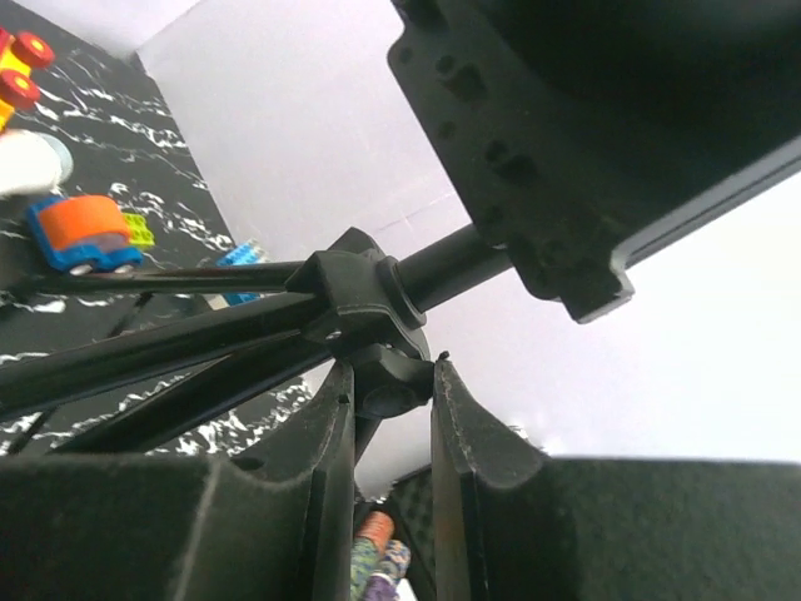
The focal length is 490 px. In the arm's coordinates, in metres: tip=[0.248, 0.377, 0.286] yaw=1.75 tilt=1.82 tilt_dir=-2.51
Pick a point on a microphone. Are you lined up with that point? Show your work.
Microphone: at (34, 159)
Going straight down, the gripper lands at: (396, 370)
Gap right in the picture: about -0.181 m
Gap up in the picture: about 0.252 m
Picture right, in the arm's axes = (cos(yaw), sin(yaw)) = (cos(1.75), sin(1.75)) = (-0.178, 0.984)
Picture up, in the arm's axes = (-sin(yaw), cos(yaw)) = (-0.984, -0.178)
Move = gap right * picture right + gap up * picture up = -0.181 * (-0.178, 0.984) + 0.252 * (-0.984, -0.178) = (-0.216, -0.223) m
New position = tip + move = (0.248, 0.377) + (-0.216, -0.223) = (0.032, 0.154) m
Distance to move = sqrt((-0.216)^2 + (-0.223)^2) = 0.310 m
Lined up (within 0.02 m)? 0.310 >= 0.02, so no
